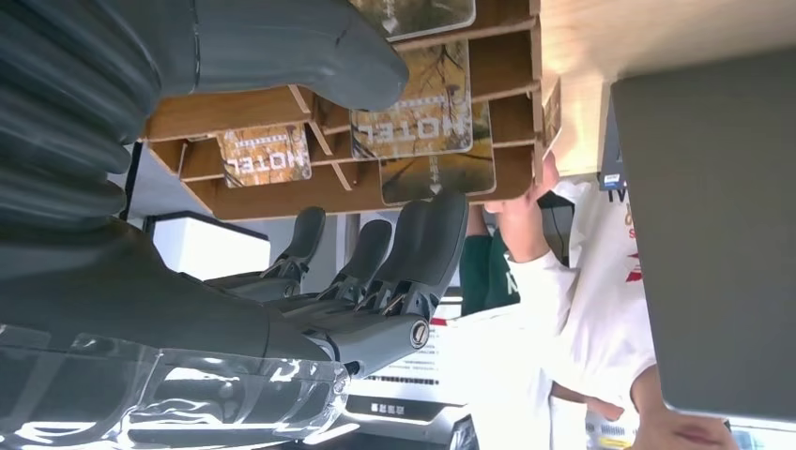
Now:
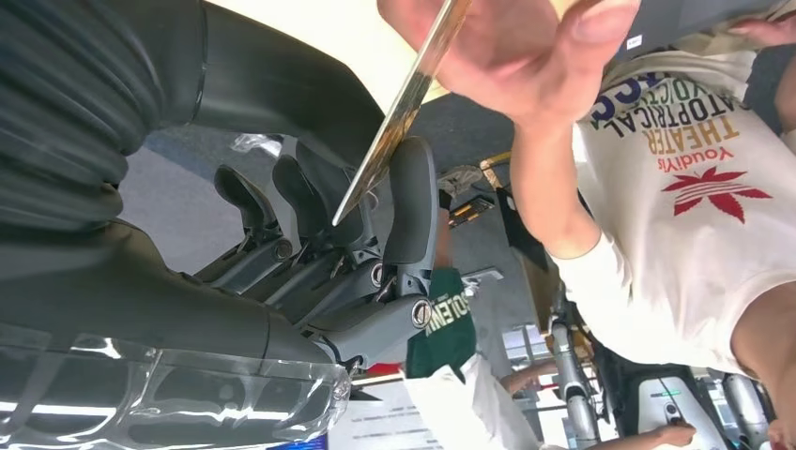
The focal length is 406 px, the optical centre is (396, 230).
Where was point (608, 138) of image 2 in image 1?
[602, 200]
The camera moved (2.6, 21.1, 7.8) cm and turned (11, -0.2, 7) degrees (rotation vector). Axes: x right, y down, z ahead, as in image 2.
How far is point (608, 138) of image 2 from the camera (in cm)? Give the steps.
Same point in image 1: (602, 200)
Lens distortion: small
Without the rotation = (602, 200) rotated by (-11, 0.2, -7) degrees = (603, 253)
Parallax in y = 253 - 138 = 115 px
Pixels from centre = 253 - 230 = 23 px
Depth = (focal length * move down - pixels from centre * move ahead) / parallax = (406 * 21.1 - 23 * 7.8) / 115 = (8566.6 - 179.4) / 115 = 8387.2 / 115 = 72.9 cm
